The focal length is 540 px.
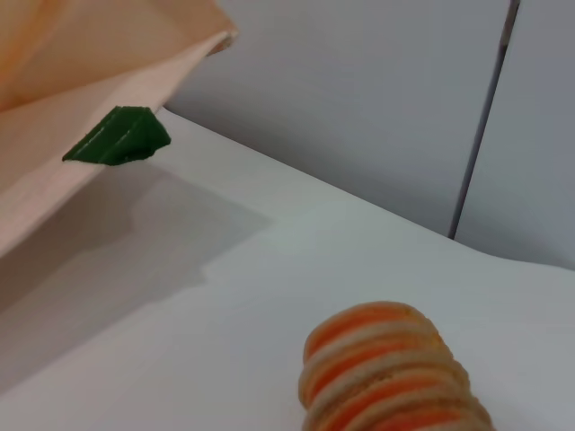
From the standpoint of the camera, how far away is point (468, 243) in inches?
15.39

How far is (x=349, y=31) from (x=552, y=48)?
0.132m

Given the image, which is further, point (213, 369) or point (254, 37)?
point (254, 37)

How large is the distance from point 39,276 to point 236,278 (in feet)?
0.382

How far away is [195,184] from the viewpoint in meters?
0.421

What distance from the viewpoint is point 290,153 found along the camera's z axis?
1.528 ft

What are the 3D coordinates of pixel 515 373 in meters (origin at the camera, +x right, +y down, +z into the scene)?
(0.113, 0.080, 0.280)

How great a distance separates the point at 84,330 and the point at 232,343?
0.258 feet

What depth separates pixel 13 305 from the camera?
1.003 ft

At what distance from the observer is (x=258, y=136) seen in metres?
0.482

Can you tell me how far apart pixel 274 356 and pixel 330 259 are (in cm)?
8.8

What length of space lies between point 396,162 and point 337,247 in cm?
8.4

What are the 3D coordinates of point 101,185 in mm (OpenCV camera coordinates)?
(-146, -24, 414)

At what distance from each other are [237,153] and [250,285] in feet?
0.563

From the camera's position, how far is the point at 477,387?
271 mm

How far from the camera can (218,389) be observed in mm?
265

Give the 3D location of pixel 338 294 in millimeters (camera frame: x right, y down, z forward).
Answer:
(27, 46, 323)

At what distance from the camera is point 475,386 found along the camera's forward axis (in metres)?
0.272

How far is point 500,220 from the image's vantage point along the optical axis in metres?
0.365

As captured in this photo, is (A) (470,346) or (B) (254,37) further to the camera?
(B) (254,37)
